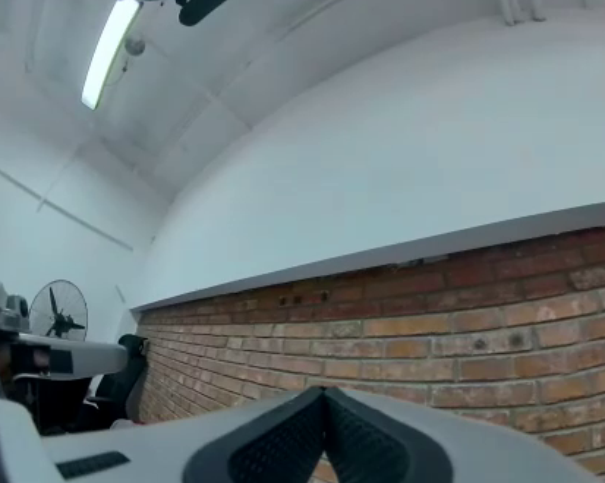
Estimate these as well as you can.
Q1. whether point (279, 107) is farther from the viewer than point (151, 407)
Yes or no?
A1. yes

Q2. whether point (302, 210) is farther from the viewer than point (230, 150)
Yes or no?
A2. no

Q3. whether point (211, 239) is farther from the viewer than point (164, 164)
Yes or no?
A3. no

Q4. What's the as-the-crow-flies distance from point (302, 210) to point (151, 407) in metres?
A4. roughly 1.65 m

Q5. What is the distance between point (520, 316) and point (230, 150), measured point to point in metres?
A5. roughly 2.46 m

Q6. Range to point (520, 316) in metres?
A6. roughly 0.34 m

